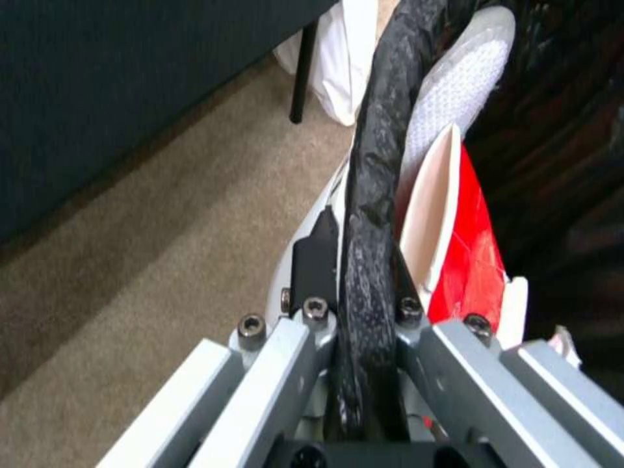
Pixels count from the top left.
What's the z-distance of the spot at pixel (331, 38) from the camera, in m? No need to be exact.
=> 0.55
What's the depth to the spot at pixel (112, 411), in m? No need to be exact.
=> 0.37
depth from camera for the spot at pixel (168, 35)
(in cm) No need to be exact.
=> 27
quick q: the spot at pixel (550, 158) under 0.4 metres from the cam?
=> yes
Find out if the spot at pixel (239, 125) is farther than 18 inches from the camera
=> yes
